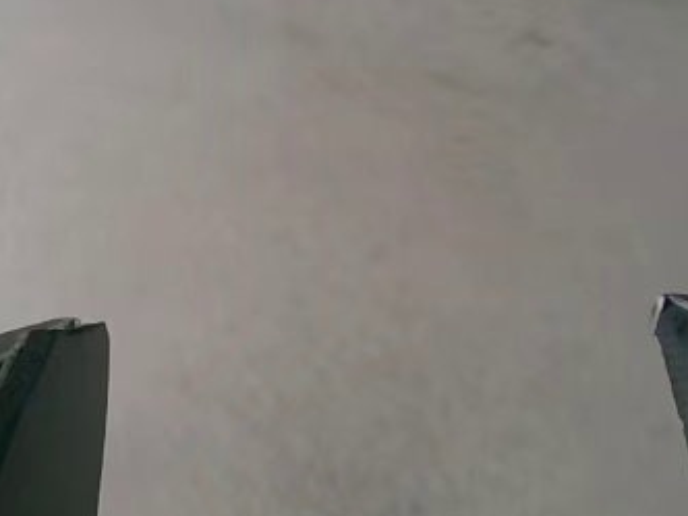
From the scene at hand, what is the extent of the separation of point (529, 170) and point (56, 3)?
0.552ft

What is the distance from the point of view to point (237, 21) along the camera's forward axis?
0.275 meters

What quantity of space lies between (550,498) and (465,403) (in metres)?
0.029

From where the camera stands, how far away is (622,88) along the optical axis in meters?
0.265

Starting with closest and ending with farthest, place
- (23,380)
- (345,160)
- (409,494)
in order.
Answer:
(23,380)
(409,494)
(345,160)

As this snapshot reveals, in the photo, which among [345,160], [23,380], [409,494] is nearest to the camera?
[23,380]

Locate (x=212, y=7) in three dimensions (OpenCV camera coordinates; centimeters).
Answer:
(-4.5, -8.5, 27.9)

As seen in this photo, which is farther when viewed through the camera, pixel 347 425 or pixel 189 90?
pixel 189 90

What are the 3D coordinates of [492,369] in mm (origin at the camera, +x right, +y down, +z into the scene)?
(37, 28, 205)

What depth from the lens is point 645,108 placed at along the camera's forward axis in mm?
259

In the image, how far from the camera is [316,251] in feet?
0.732

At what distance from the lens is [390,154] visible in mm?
244

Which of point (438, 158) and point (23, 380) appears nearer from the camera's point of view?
point (23, 380)

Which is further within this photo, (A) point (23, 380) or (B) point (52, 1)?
(B) point (52, 1)

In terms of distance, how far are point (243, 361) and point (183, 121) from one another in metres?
0.085

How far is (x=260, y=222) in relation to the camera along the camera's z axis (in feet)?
0.746

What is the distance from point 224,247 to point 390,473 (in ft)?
0.249

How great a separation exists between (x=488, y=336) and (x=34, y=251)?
4.85 inches

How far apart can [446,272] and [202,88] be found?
0.098 m

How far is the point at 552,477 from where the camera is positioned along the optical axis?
0.620 feet

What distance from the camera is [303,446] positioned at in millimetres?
191

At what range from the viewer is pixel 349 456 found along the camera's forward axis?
19.0cm

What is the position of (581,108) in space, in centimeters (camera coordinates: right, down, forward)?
(7.3, -4.6, 25.8)
